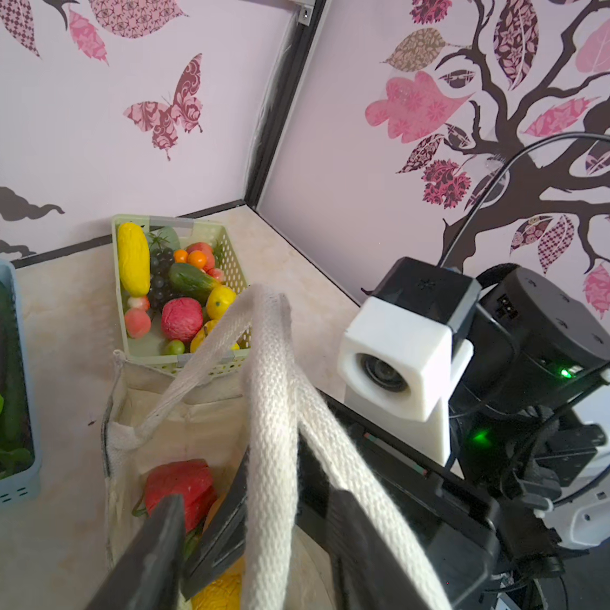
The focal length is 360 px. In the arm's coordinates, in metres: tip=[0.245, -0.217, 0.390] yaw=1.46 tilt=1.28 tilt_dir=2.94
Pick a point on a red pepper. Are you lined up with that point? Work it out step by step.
Red pepper: pixel (187, 478)
Where the gripper would land if it went straight down: (198, 584)
Gap right in the image ~ 0.018 m, ignoring height (the point only appears left of the landing spot because of the viewpoint)
Gap up in the image ~ 0.128 m
Image right, in the arm's axes = (cos(yaw), sin(yaw)) = (cos(1.46), sin(1.46)) = (0.111, 0.994)
Image up, in the arm's axes = (-sin(yaw), cos(yaw)) = (-0.994, 0.111)
Move = gap right * image right + gap up * image up = 0.018 * (0.111, 0.994) + 0.128 * (-0.994, 0.111) = (-0.125, 0.032) m
Goal = tip + move = (0.245, -0.217) + (-0.125, 0.032) = (0.120, -0.185) m
Distance to move = sqrt((-0.125)**2 + 0.032**2) = 0.129 m
Lined up (within 0.02 m)? 0.129 >= 0.02, so no
